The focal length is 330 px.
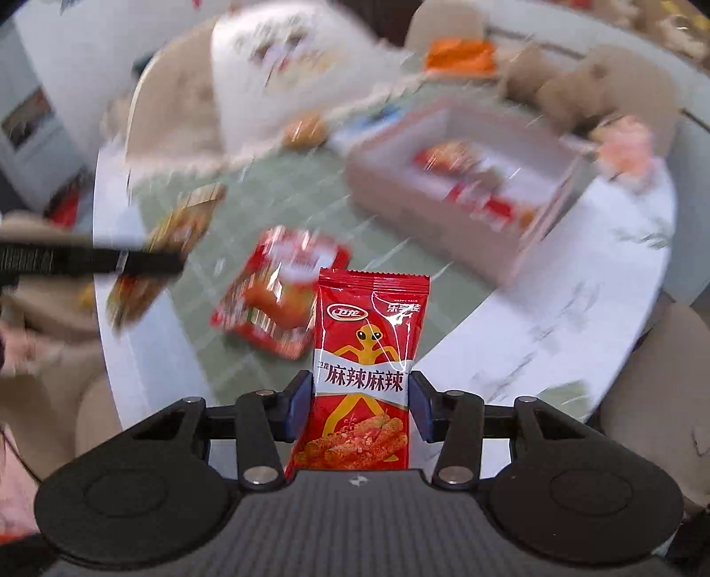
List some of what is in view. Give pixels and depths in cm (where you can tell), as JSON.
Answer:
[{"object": "pink box", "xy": [462, 195]}, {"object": "round bun packet", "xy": [304, 131], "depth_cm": 45.4}, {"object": "green checked mat", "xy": [311, 195], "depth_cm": 41.3}, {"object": "red spicy strip packet", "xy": [366, 369], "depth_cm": 13.1}, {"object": "round white table", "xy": [555, 311], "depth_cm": 27.8}, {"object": "white gift bag", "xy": [284, 84], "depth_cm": 48.6}]

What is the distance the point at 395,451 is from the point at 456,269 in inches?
9.19

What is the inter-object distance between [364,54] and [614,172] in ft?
1.628

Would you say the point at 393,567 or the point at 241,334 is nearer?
the point at 393,567

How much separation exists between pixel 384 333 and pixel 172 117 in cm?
82.1

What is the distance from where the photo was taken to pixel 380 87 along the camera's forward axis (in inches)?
21.67

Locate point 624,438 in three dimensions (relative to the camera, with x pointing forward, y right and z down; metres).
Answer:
(0.477, 0.557, 0.294)

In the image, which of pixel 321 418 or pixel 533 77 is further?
pixel 533 77

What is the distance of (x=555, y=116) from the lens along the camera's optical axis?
1.359ft

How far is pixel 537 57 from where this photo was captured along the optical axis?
1.381 feet

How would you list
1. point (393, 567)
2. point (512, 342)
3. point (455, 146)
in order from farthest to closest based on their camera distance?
point (455, 146) > point (512, 342) > point (393, 567)

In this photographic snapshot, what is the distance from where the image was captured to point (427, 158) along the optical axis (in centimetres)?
39.7

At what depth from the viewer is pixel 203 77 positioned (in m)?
0.609

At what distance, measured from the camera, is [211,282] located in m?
0.360

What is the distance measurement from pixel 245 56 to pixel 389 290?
0.556 m

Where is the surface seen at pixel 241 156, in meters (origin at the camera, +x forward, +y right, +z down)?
(0.493, -0.195, -0.236)

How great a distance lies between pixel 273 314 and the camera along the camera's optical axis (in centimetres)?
30.0

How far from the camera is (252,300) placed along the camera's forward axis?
1.002 feet
